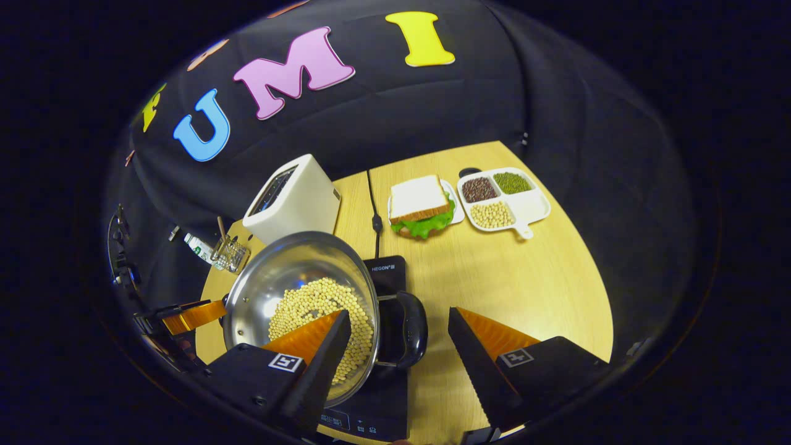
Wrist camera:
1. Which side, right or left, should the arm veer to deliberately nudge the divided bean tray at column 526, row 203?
right
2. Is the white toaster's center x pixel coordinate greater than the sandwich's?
no
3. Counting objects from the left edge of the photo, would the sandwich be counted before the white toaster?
no
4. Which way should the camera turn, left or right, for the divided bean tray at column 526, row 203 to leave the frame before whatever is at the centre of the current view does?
left
